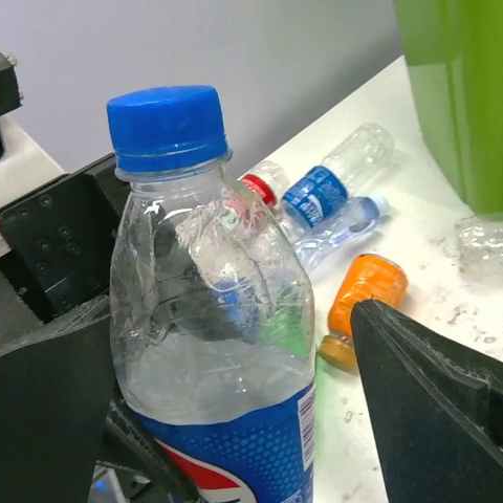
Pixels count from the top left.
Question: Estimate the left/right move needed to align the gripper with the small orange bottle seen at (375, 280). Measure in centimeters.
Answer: 13.3 cm to the right

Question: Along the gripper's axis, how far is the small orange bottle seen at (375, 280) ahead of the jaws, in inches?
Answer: roughly 7.5 in

